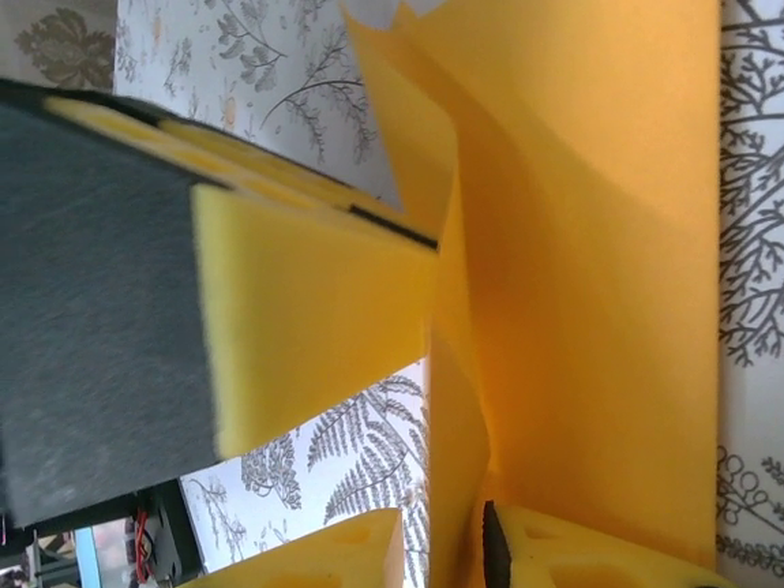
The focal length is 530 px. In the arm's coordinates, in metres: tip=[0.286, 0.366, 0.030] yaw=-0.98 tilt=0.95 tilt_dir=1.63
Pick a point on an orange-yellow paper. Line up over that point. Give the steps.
Orange-yellow paper: at (570, 133)
Where the gripper would land: (447, 529)
Gap right in the picture ≈ 0.018 m
Gap up in the picture ≈ 0.068 m
Picture right, in the arm's axes = (cos(yaw), sin(yaw)) = (cos(-0.98), sin(-0.98)) = (0.557, -0.830)
Picture up, in the arm's axes = (-sin(yaw), cos(yaw)) = (0.830, 0.557)
Move = gap right × picture right + gap up × picture up = 0.018 × (0.557, -0.830) + 0.068 × (0.830, 0.557) = (0.066, 0.023) m
New position = tip + move = (0.286, 0.366) + (0.066, 0.023) = (0.352, 0.389) m
Length of the move = √(0.066² + 0.023²) = 0.070 m
Lined up already (within 0.02 m)? 0.070 ≥ 0.02, so no
